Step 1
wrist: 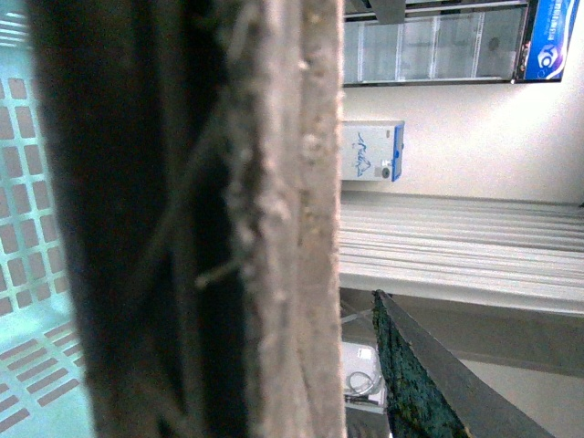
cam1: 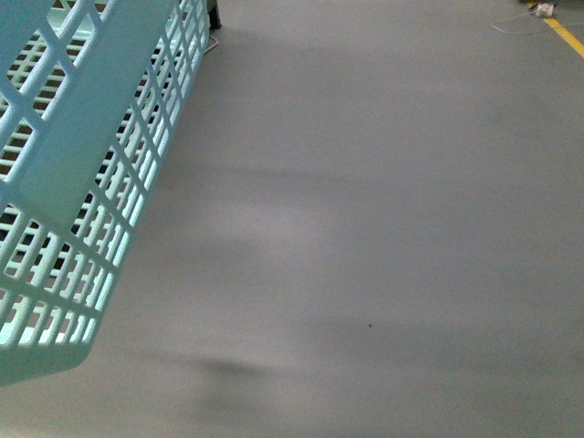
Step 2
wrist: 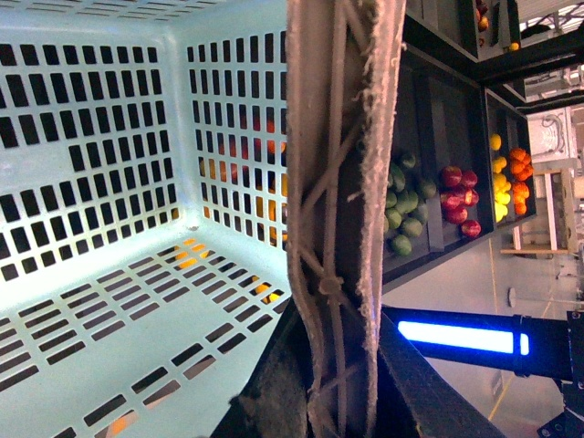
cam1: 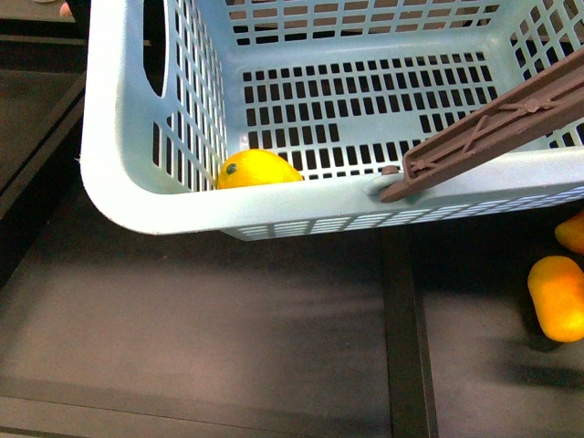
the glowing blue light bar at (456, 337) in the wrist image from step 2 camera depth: 36.3 cm
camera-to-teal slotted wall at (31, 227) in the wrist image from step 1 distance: 27.7 cm
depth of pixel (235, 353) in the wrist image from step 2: 25.5 cm
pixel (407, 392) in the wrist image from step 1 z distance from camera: 8.0 cm
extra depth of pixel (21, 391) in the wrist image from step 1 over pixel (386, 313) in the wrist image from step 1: 17.7 cm
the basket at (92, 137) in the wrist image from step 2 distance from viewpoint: 29.4 cm
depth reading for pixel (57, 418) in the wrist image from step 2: 21.2 cm
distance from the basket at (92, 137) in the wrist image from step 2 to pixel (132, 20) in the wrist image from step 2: 9.8 cm
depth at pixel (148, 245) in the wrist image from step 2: 35.2 cm
